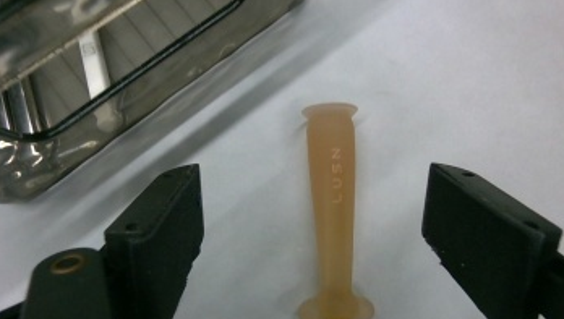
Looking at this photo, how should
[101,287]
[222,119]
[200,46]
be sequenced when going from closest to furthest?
1. [101,287]
2. [200,46]
3. [222,119]

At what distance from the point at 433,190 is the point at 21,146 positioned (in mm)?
117

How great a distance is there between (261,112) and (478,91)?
0.301ft

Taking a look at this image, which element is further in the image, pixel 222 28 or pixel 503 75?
pixel 503 75

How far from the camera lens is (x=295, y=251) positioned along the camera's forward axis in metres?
0.134

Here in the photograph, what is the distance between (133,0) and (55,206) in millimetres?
91

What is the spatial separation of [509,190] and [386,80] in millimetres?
67

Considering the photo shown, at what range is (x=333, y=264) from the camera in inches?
5.12

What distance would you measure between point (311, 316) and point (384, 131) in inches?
3.01

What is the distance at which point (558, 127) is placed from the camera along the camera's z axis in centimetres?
14.4

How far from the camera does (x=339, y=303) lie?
0.415 feet

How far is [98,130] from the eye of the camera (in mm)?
123

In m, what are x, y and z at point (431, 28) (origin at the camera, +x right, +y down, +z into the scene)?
(0.065, -0.057, 0.151)

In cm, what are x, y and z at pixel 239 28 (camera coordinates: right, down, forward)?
(-1.6, -4.9, 13.1)

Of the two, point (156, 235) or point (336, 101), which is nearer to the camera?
point (156, 235)

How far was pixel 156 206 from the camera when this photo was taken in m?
0.076

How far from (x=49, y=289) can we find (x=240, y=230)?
0.266 feet

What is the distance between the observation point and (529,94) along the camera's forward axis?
14.7 centimetres

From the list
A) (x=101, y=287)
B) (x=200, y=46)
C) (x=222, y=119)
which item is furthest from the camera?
(x=222, y=119)

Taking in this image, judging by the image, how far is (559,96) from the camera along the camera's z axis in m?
0.147

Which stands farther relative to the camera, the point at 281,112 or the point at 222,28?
the point at 281,112

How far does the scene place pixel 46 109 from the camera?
0.140 meters

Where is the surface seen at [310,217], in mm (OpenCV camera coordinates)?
(11, 23, 137)
